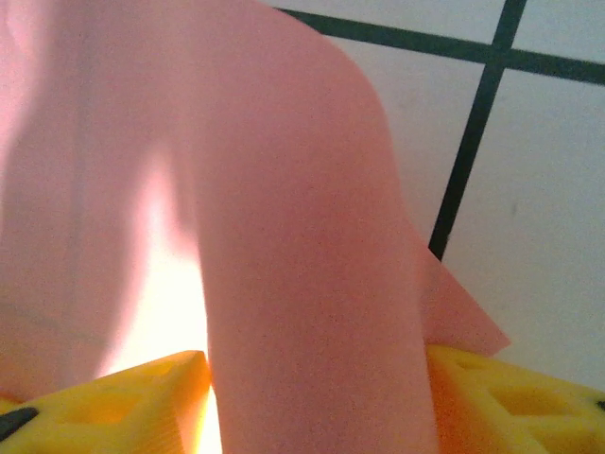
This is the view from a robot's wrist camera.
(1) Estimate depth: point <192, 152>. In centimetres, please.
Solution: 9.5 cm
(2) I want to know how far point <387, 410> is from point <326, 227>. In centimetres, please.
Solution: 4.6 cm
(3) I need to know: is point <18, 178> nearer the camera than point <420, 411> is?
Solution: no
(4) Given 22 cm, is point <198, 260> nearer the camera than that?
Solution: yes
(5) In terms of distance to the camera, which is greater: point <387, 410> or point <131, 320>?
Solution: point <131, 320>
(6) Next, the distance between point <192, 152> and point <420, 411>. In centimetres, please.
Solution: 8.4 cm
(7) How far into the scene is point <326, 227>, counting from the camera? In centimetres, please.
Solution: 8.8 cm
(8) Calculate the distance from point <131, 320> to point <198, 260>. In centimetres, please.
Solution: 3.2 cm
